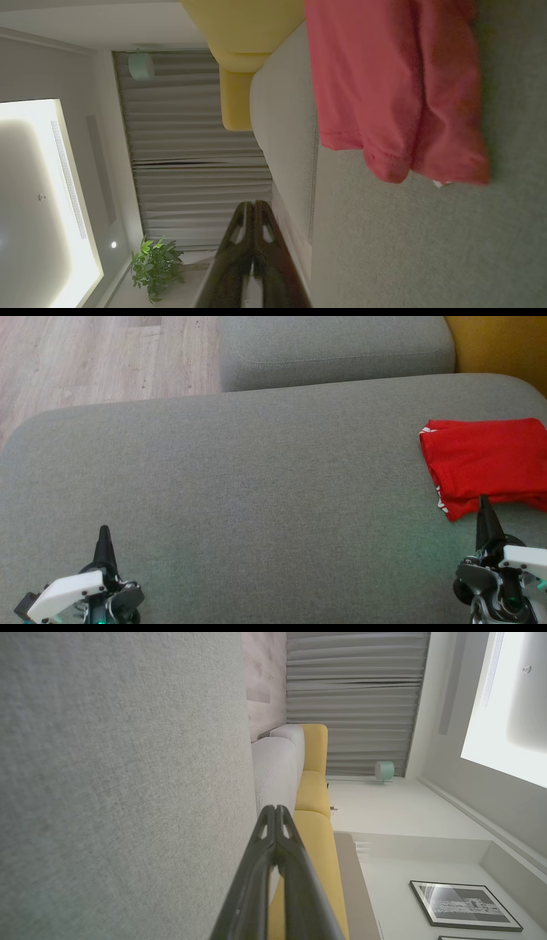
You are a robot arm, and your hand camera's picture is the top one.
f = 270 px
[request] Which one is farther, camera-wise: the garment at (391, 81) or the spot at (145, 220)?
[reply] spot at (145, 220)
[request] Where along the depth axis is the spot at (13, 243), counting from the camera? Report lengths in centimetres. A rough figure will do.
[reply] 205
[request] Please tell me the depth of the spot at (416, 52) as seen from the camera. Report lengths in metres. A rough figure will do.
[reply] 0.14
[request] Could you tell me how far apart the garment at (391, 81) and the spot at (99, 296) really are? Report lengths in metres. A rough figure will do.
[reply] 4.02
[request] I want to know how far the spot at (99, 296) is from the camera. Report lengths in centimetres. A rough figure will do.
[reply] 295
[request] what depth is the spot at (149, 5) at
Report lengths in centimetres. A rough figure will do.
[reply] 162
